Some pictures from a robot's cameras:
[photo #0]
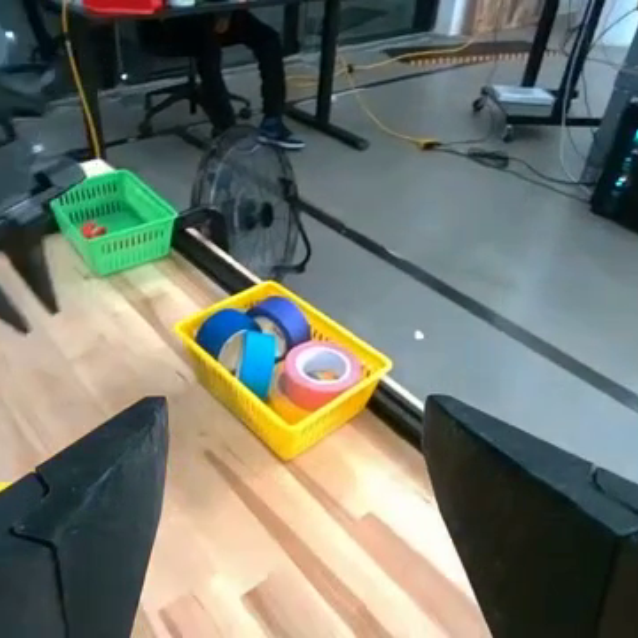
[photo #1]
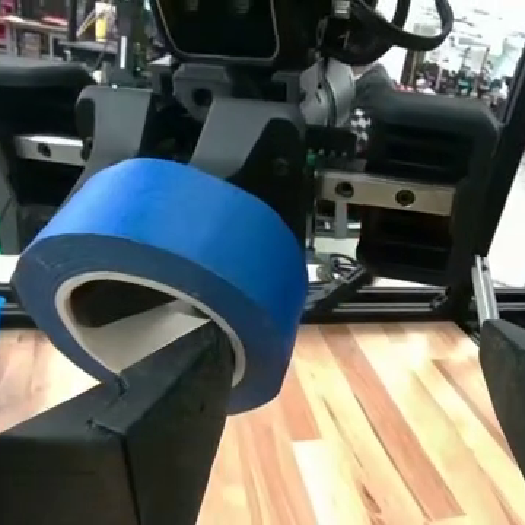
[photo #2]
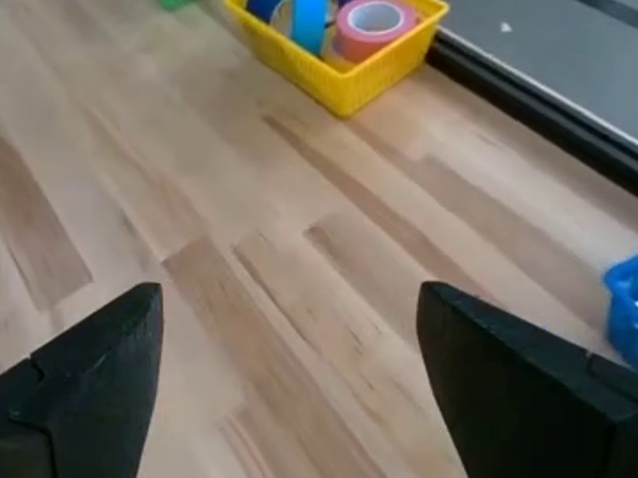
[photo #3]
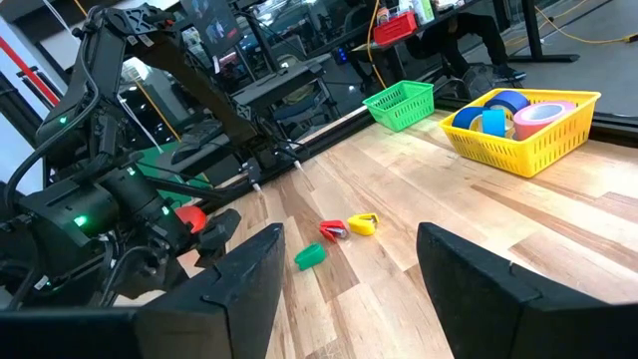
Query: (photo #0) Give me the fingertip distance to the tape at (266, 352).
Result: ~13.7 in
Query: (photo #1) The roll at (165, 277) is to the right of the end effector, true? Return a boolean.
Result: False
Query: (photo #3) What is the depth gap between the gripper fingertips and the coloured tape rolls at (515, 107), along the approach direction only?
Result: ~12.8 in
